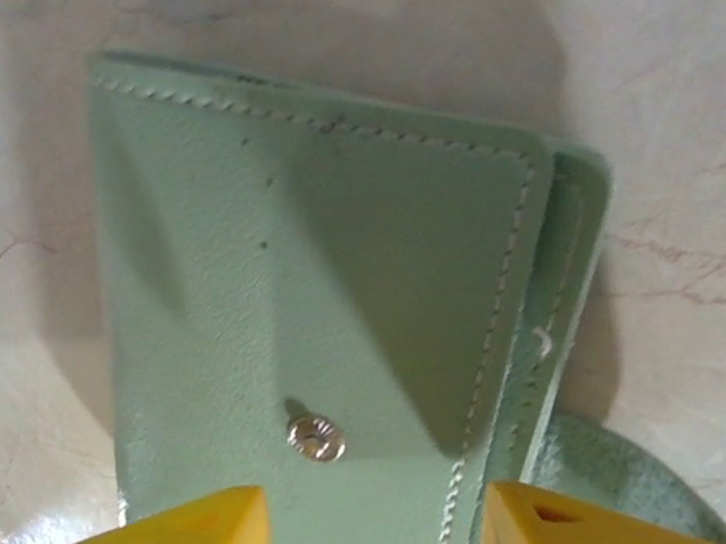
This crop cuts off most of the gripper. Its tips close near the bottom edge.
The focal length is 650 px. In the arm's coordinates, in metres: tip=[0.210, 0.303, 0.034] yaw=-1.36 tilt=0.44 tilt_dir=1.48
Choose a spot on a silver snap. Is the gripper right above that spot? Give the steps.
Silver snap: at (314, 434)
Going straight down, the gripper lands at: (399, 481)
Offset right in the picture ~ -0.014 m
Offset up in the picture ~ 0.006 m
Picture right, in the arm's axes = (cos(yaw), sin(yaw)) = (cos(-1.36), sin(-1.36)) = (0.209, -0.978)
Picture up, in the arm's axes = (-sin(yaw), cos(yaw)) = (0.978, 0.209)
Move = offset right * picture right + offset up * picture up = -0.014 * (0.209, -0.978) + 0.006 * (0.978, 0.209) = (0.003, 0.015) m
Target = tip + move = (0.210, 0.303) + (0.003, 0.015) = (0.213, 0.318) m
Length of the move = sqrt(0.003**2 + 0.015**2) = 0.015 m
Lined up (within 0.02 m)? 0.015 < 0.02, so yes
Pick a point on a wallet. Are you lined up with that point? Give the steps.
Wallet: at (347, 278)
Going straight down, the gripper lands at: (399, 481)
Offset right in the picture ~ -0.006 m
Offset up in the picture ~ 0.033 m
Picture right, in the arm's axes = (cos(yaw), sin(yaw)) = (cos(-1.36), sin(-1.36)) = (0.209, -0.978)
Picture up, in the arm's axes = (-sin(yaw), cos(yaw)) = (0.978, 0.209)
Move = offset right * picture right + offset up * picture up = -0.006 * (0.209, -0.978) + 0.033 * (0.978, 0.209) = (0.031, 0.013) m
Target = tip + move = (0.210, 0.303) + (0.031, 0.013) = (0.241, 0.316) m
Length of the move = sqrt(0.031**2 + 0.013**2) = 0.034 m
Lined up (within 0.02 m)? 0.034 >= 0.02, so no
